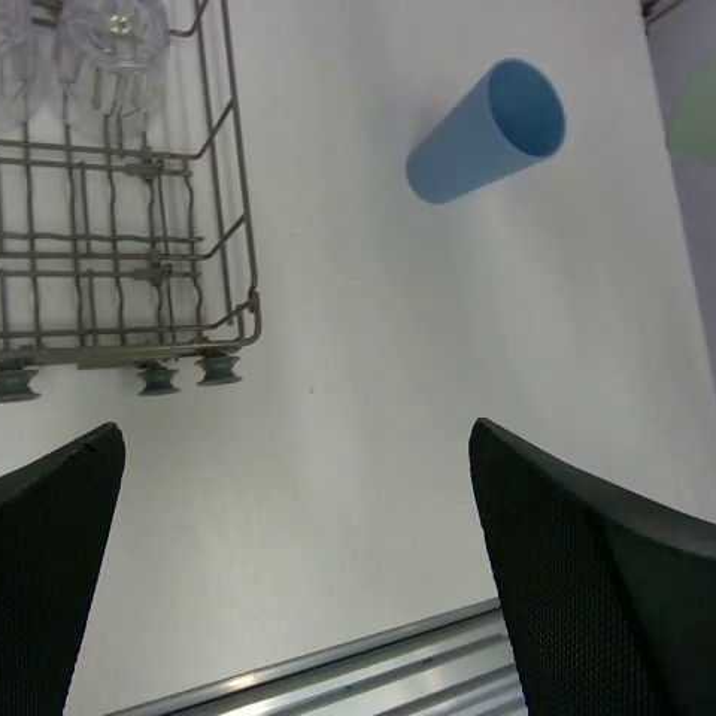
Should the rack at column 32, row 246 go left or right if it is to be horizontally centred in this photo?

right

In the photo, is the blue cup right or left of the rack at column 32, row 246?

right

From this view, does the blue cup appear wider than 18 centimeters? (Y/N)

N

